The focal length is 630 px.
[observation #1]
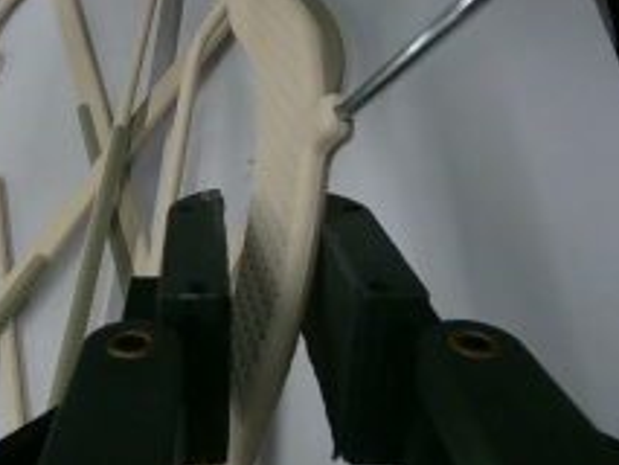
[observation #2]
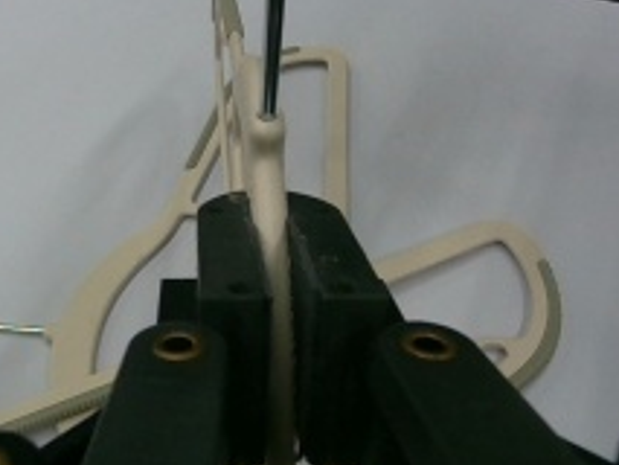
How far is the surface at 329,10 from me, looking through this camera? 43.5 centimetres
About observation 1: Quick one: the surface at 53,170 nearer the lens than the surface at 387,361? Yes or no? No
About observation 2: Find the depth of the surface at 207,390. 6.4 centimetres
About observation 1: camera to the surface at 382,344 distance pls 7.8 centimetres
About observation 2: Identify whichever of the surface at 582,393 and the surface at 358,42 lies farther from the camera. The surface at 358,42
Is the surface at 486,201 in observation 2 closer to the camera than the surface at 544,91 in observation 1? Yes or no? No
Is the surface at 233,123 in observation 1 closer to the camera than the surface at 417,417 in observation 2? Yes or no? No
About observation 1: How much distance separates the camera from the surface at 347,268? 8.3 centimetres
